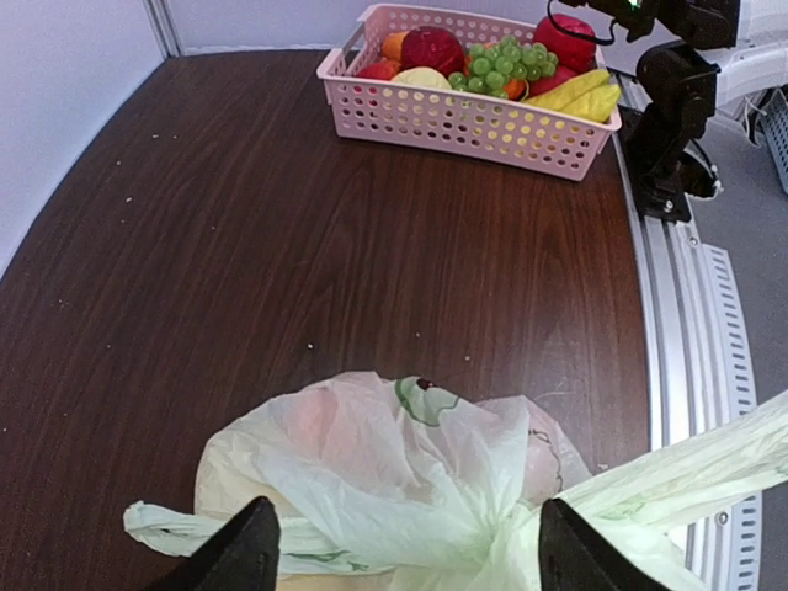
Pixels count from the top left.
(1) In which vertical direction, as seen in the image, should the gripper move to get closer to the fruit at pixel x=434, y=48?
Solution: up
(2) Horizontally in the image, which side of the gripper is the pink slatted basket at pixel x=507, y=132 on?
Solution: right
(3) With the gripper fixed, is moving the fruit at pixel x=434, y=48 to the right what it would take to align them?
Solution: No.
(4) If we drive the gripper forward 80 cm, do the fingertips go past the point where they'd be even with the fruit at pixel x=434, y=48?
Solution: Yes.
